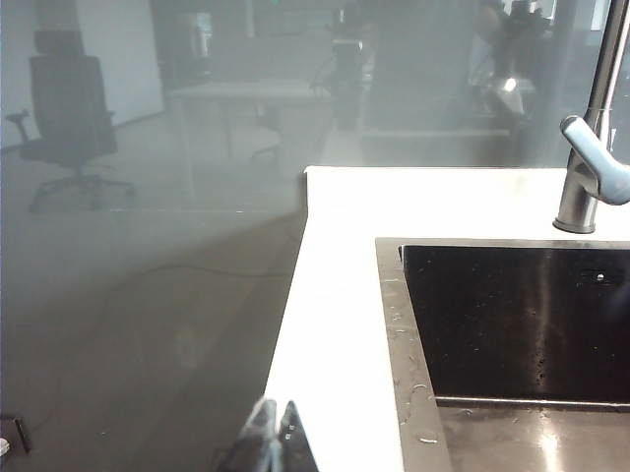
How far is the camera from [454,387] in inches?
22.55

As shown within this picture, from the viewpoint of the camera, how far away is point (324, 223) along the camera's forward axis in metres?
0.583

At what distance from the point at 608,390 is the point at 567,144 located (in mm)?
317

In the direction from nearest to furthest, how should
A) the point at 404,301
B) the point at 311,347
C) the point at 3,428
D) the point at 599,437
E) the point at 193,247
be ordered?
1. the point at 311,347
2. the point at 404,301
3. the point at 599,437
4. the point at 193,247
5. the point at 3,428

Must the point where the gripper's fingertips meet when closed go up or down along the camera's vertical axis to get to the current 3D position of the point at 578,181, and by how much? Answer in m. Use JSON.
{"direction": "up", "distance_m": 0.102}

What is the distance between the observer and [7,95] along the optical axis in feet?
1.968

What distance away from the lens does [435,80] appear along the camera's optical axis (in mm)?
575

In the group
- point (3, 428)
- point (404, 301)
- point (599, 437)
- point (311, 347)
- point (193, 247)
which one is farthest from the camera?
point (3, 428)

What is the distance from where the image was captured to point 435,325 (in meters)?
0.543

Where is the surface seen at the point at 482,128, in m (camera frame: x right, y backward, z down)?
(0.211, -0.593, -0.144)

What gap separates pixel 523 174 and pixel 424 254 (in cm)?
19.7

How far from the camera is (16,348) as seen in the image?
29.95 inches

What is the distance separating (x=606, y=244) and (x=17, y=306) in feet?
2.794

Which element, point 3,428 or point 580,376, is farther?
point 3,428

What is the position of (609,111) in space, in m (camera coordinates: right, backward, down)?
(0.316, -0.495, -0.139)

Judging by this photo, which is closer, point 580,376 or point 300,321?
point 300,321

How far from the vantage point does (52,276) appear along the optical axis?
0.705 m

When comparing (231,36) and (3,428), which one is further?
(3,428)

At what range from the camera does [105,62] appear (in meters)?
0.579

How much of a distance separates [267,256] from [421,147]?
27.5cm

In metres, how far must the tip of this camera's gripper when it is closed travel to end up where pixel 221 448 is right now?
0.818

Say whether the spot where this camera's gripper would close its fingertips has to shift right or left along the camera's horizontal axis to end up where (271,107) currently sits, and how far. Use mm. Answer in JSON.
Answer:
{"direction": "left", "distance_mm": 60}

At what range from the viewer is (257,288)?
698mm

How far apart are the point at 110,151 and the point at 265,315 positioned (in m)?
0.330

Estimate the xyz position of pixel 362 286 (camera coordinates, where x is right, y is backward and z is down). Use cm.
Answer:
(3.6, -41.0, 4.6)

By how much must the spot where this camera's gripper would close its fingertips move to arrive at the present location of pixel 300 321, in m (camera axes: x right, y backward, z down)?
(-0.009, -0.256, 0.028)

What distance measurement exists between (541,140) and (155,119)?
51.6 centimetres
